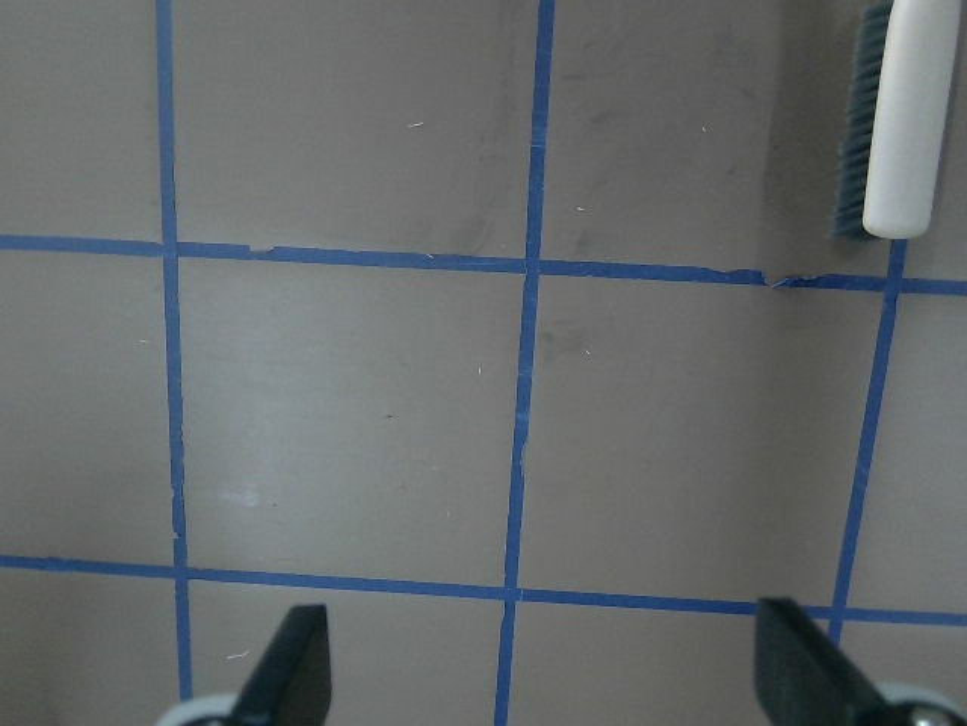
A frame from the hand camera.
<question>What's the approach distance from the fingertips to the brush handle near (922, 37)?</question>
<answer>242 mm</answer>
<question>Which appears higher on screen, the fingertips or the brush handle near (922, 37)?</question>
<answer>the brush handle near (922, 37)</answer>
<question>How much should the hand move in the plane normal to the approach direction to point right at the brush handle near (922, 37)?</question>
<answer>222 mm right, 212 mm up</answer>
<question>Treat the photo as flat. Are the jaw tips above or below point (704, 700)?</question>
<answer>above</answer>
